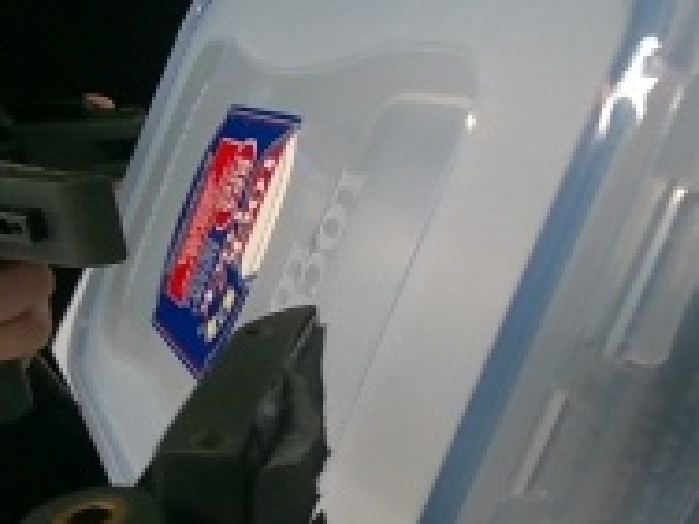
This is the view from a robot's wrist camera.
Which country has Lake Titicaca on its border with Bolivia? Peru shares Lake Titicaca with Bolivia.
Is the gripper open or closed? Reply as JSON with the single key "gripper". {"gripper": "open"}
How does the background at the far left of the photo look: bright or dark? Very dark, almost black
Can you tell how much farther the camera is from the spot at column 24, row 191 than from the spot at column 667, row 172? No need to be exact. by 6 inches
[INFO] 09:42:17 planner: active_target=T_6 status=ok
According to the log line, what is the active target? The active target is T_6.
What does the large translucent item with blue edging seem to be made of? Clear plastic
